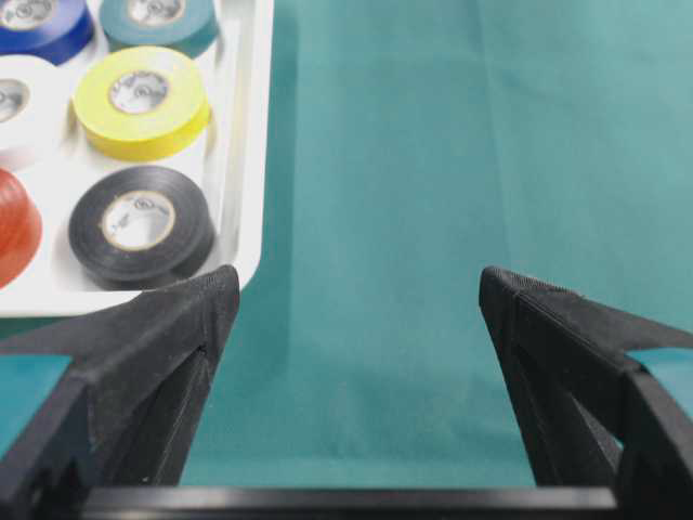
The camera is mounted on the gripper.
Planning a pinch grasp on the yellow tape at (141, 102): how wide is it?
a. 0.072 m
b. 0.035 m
a
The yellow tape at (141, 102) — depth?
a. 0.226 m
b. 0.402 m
b
